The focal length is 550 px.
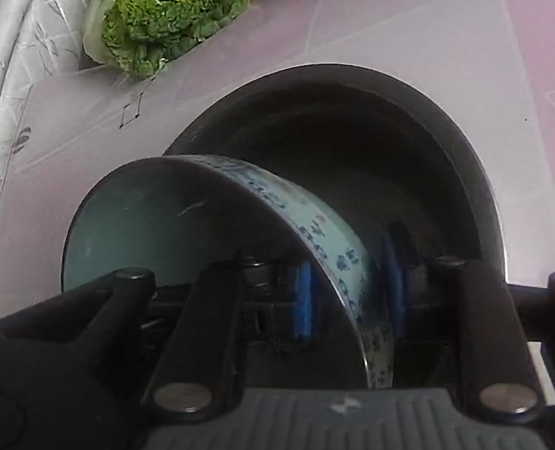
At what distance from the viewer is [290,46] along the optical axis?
283mm

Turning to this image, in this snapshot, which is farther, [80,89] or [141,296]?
[80,89]

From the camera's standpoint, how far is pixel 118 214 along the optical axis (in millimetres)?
177

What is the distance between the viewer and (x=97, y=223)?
0.175 meters

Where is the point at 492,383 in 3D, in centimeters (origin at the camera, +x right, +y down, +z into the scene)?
(2.5, 2.0, 6.2)

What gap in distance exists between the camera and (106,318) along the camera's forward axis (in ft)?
0.267

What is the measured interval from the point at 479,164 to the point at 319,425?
117 millimetres

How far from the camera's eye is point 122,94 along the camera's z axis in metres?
0.420

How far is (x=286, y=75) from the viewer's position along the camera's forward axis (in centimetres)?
21.0

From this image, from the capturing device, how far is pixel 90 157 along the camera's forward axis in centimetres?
38.1

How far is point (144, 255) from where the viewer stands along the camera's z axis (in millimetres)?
187

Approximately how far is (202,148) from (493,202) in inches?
4.99

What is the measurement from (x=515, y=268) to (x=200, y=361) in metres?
0.141

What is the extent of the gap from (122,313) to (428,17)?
0.203m

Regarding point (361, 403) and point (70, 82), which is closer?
point (361, 403)

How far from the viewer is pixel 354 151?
0.198 m

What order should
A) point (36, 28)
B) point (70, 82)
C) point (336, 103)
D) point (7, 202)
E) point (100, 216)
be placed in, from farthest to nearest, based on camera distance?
point (36, 28), point (70, 82), point (7, 202), point (336, 103), point (100, 216)

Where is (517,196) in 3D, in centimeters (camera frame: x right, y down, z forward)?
(8.5, -0.8, 18.5)

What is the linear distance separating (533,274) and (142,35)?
0.327 metres

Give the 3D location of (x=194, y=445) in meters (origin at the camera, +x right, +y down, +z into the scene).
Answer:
(-0.009, 0.024, 0.055)

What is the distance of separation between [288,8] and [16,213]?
290mm

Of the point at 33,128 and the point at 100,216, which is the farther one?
the point at 33,128

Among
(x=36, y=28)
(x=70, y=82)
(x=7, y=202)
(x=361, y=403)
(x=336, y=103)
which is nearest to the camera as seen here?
(x=361, y=403)
